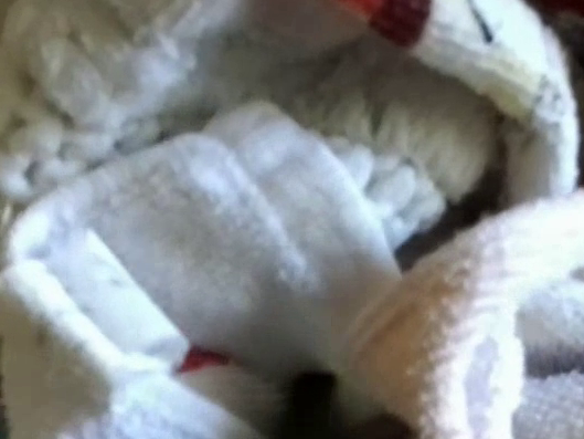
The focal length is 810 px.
Q: What is the distance between the surface at (300, 263) and the surface at (150, 155), measured point to point? No need to be exact.
A: 30 mm
Q: Guess how far the surface at (84, 314) is from the lens. No need to be exact.
A: 131 mm
Q: Distance of the surface at (84, 314) relative to the surface at (259, 94)? No need to be exact.
A: 46 mm
Q: Estimate the camera's range to the surface at (259, 94). No need to be exact.
A: 142 mm
Q: Measure the surface at (503, 34) to the surface at (312, 399), straight line. No need to be exact.
A: 69 mm
Q: Distance of the surface at (362, 259) from the lens? No need to be exact.
A: 132 mm
Q: depth of the surface at (312, 399)
No need to be exact.
A: 140 mm
Q: Check whether the distance from the camera to the surface at (300, 263) exceeds 200 mm.
A: no
